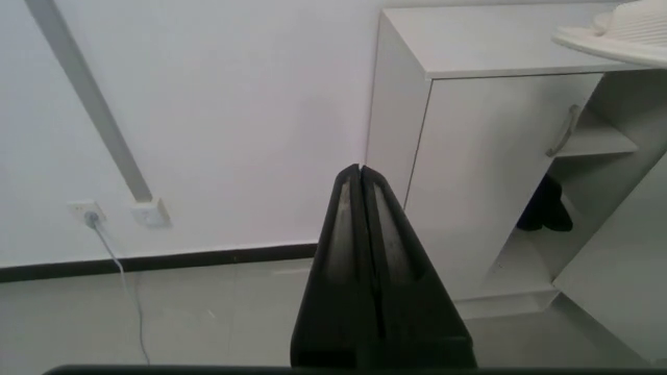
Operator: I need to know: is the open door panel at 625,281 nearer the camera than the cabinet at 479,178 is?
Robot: No
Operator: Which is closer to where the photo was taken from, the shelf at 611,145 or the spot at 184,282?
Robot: The shelf at 611,145
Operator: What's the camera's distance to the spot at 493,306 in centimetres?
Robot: ~112.7 cm
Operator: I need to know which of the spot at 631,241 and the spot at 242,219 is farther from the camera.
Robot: The spot at 242,219
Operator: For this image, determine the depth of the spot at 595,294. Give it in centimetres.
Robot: ~92.7 cm
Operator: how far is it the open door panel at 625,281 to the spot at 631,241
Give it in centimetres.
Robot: ~11.7 cm
